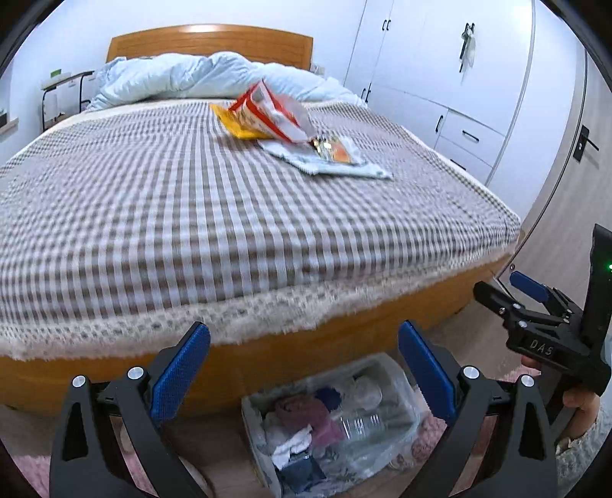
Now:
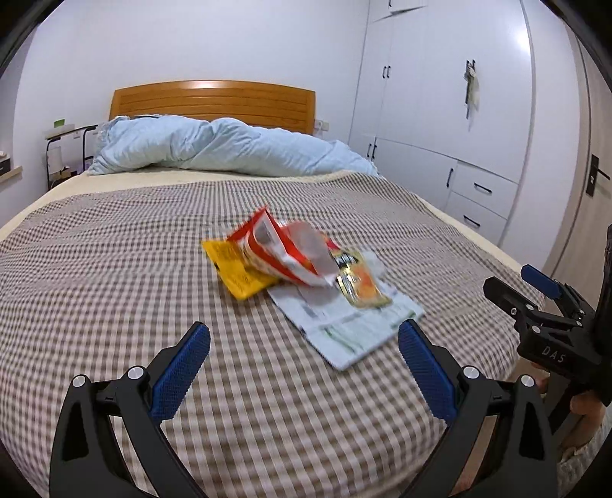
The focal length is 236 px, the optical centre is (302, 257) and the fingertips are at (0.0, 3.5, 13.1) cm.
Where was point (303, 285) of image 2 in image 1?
[286, 140]
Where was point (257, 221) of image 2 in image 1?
[254, 88]
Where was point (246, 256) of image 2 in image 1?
[243, 116]
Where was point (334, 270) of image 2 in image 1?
[313, 134]
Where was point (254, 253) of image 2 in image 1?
[249, 111]
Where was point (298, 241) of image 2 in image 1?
[285, 105]
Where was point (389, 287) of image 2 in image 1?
[362, 160]
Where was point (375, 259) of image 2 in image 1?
[351, 142]
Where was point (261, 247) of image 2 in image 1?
[255, 106]
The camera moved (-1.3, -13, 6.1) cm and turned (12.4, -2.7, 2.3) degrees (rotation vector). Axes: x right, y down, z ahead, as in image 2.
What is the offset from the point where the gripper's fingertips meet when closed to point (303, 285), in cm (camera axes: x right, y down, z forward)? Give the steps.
In image 1: (286, 140)
Lens distortion: too large to triangulate
Estimated depth: about 28.3 cm
Right of the camera = (x - centre x) * depth / focal length = (303 - 302) * 28.3 / 236 = 0.1 cm
Down from the camera = (y - centre y) * depth / focal length = (285 - 257) * 28.3 / 236 = 3.4 cm
From the fingertips = (right, down, depth) - fingertips = (0.1, 3.4, 28.3) - (0.0, 3.5, 13.1) = (0.1, -0.1, 15.2) cm
Between the fingers? no
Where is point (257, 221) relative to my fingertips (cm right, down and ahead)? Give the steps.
In image 1: (254, 88)
Lens distortion: too large to triangulate
Estimated depth: about 24.6 cm
Right of the camera = (x - centre x) * depth / focal length = (257 - 302) * 24.6 / 236 = -4.7 cm
Down from the camera = (y - centre y) * depth / focal length = (221 - 257) * 24.6 / 236 = -3.8 cm
From the fingertips = (right, down, depth) - fingertips = (-4.7, -3.8, 24.6) - (0.0, 3.5, 13.1) = (-4.7, -7.3, 11.5) cm
Between the fingers? no
